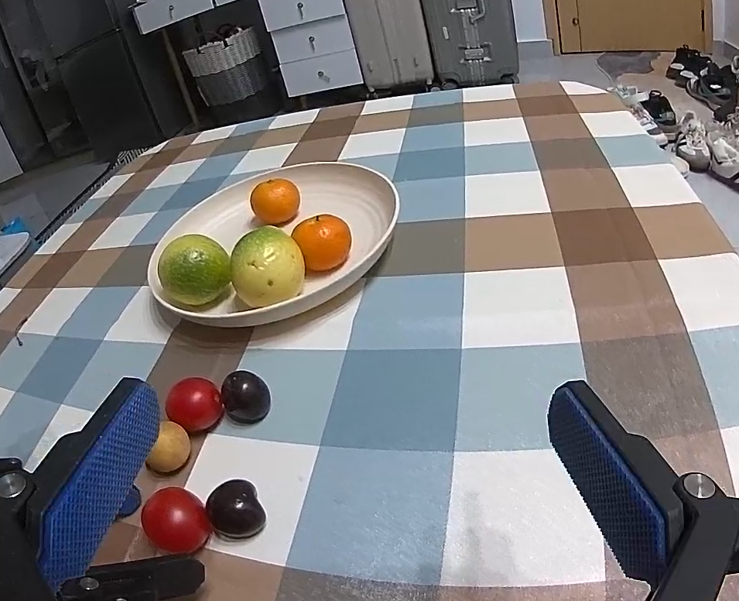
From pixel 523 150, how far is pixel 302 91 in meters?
1.71

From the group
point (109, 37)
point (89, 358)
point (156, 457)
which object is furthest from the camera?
point (109, 37)

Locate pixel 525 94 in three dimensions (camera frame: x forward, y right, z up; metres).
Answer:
(0.520, 0.193, 0.248)

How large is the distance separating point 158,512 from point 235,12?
2.34 meters

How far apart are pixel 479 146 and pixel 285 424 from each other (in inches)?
12.75

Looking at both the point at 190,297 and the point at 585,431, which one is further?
the point at 190,297

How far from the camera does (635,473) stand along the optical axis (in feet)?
0.24

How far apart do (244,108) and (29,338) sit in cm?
185.5

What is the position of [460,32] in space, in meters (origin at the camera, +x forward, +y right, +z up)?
(1.576, 0.357, 1.008)

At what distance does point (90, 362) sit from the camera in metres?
0.31

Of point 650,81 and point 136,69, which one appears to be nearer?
point 650,81

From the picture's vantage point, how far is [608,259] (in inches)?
11.01

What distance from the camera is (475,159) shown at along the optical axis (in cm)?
41.5

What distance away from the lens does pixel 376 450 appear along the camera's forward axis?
21.9 cm

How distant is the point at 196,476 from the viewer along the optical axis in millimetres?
223

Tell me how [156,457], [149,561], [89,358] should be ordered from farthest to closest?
[89,358] → [156,457] → [149,561]

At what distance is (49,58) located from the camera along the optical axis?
1.92 m

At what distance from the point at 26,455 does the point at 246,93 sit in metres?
1.98

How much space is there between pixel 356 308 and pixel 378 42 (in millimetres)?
1718

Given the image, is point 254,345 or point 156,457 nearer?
point 156,457

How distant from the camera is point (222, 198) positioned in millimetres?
407

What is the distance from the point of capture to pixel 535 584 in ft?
0.51

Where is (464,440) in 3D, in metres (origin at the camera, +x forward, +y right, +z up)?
(0.213, 0.044, -0.066)
